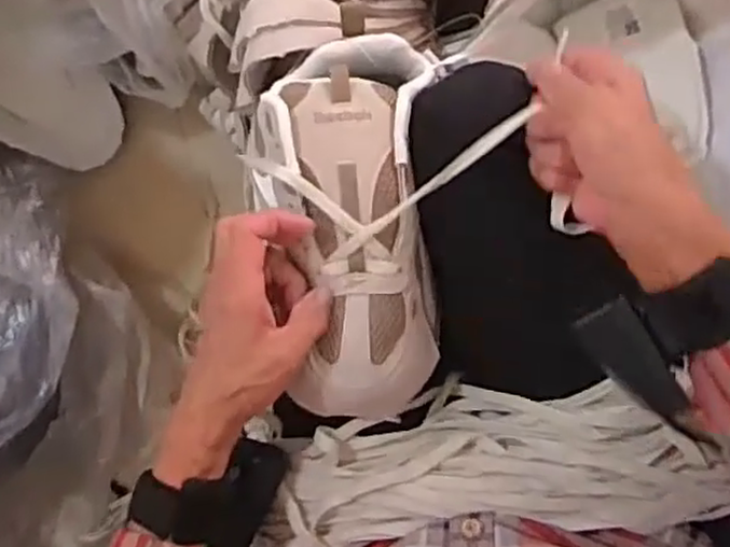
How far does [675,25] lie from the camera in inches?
20.43

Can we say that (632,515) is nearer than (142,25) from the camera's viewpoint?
Yes

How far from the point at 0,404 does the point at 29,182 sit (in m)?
0.245

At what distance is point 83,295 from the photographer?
0.870 m

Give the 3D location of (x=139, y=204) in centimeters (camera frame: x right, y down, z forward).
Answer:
(-27.2, -8.4, 92.6)

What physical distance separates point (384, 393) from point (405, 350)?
3.0 centimetres

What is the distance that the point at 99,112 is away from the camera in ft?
2.874

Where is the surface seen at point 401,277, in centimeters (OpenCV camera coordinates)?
(2.3, 0.2, 47.7)

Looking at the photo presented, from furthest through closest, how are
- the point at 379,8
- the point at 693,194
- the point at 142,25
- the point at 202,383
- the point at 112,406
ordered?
the point at 112,406 → the point at 142,25 → the point at 379,8 → the point at 202,383 → the point at 693,194

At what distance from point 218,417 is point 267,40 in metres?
0.251

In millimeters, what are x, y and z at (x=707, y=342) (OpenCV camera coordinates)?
(171, 35, 378)

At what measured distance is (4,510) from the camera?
36.62 inches

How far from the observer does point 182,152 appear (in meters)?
0.942

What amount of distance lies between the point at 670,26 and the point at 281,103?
27.4 centimetres

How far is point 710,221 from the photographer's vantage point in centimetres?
36.9

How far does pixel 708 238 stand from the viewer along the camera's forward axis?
37.1 cm

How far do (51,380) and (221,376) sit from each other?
50.5cm

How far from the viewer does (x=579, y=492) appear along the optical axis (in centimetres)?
43.5

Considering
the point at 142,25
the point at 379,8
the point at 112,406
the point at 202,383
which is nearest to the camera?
the point at 202,383

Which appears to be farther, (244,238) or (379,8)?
(379,8)

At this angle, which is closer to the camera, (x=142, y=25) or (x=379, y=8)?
(x=379, y=8)

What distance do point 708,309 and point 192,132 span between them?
0.716 m

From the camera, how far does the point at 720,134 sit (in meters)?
0.523
